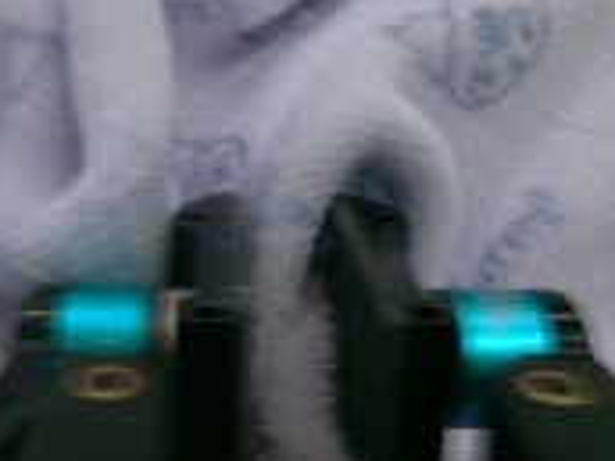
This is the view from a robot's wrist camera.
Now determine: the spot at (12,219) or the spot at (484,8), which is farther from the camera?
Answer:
the spot at (484,8)
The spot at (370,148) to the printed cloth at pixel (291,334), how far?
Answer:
2.6cm
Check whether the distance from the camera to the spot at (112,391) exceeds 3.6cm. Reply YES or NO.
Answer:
YES
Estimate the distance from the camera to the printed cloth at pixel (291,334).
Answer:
10.0cm
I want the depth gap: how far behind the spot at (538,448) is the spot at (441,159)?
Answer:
4.0cm
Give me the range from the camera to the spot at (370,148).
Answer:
10.3cm
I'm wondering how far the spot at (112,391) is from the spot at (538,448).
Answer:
3.6cm
